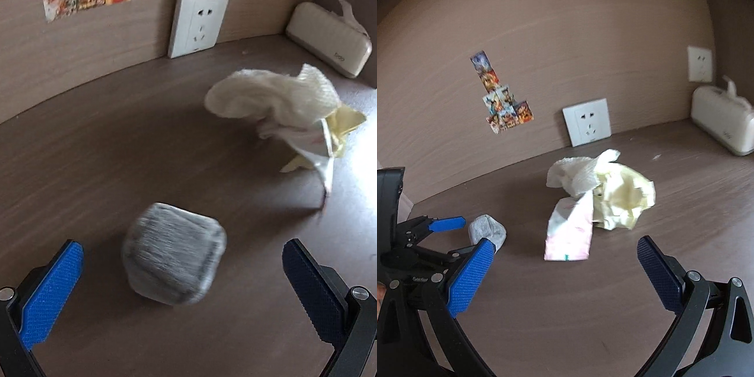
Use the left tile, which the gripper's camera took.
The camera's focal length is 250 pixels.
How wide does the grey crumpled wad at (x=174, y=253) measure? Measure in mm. 48 mm
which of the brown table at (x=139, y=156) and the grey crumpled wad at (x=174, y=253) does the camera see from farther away the brown table
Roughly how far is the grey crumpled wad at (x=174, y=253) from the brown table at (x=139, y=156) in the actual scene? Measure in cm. 9.5 cm
